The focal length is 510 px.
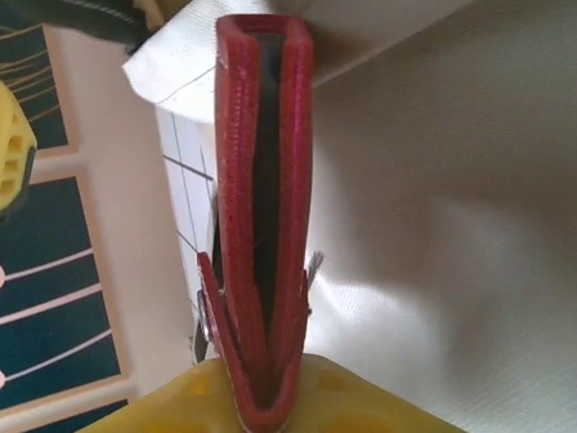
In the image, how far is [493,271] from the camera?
10.6 cm

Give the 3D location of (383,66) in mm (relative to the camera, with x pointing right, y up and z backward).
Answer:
(22, 35, -118)

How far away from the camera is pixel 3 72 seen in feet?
2.008

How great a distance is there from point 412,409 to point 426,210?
5.6 cm

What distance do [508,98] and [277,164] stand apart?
0.148 feet

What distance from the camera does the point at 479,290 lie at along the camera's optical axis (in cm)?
11.1

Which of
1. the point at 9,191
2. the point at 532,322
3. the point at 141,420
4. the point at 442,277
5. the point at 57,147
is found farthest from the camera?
the point at 57,147

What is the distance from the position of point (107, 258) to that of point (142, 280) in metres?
0.060

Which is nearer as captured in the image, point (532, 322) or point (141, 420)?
point (141, 420)

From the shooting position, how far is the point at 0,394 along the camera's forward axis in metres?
0.679

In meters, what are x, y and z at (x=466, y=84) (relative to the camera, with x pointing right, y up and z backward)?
(0.033, 0.025, -0.096)

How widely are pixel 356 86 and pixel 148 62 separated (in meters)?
0.079

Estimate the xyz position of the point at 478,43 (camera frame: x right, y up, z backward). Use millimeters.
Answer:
(34, 31, -92)

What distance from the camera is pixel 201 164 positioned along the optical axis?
0.443 m

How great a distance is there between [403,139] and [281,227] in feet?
0.180

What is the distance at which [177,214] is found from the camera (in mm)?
629

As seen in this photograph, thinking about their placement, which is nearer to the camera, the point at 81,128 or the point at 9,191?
the point at 9,191

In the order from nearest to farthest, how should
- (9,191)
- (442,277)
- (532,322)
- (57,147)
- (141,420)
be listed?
(141,420)
(532,322)
(442,277)
(9,191)
(57,147)

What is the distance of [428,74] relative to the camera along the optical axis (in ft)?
0.344

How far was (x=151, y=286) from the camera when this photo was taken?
735 mm

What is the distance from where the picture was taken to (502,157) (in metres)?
0.096

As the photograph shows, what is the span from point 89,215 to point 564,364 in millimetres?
673

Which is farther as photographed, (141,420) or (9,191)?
(9,191)
